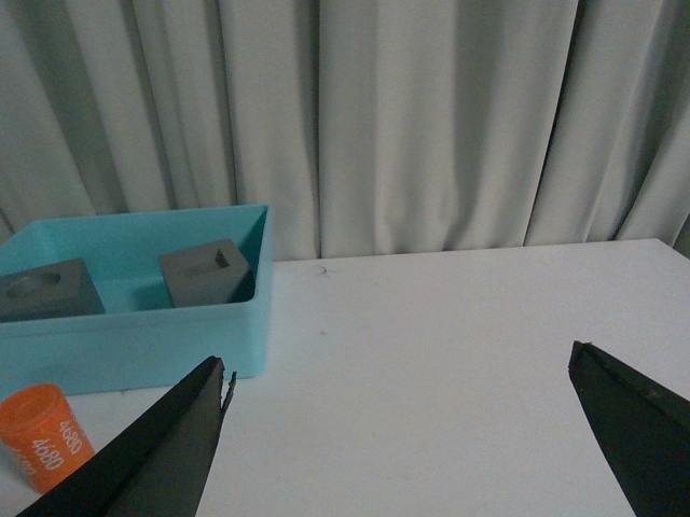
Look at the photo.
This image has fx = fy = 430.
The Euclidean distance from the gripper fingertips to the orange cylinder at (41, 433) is 33.1 centimetres.
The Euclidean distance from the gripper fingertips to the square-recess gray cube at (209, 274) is 40.2 centimetres.
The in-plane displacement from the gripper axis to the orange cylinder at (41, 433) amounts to 23.2 centimetres to the left and 19.6 centimetres down.
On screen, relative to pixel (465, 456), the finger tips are higher.
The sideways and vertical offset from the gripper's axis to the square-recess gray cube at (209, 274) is 15.8 centimetres to the left and 17.6 centimetres down.
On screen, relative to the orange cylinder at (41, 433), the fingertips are higher.
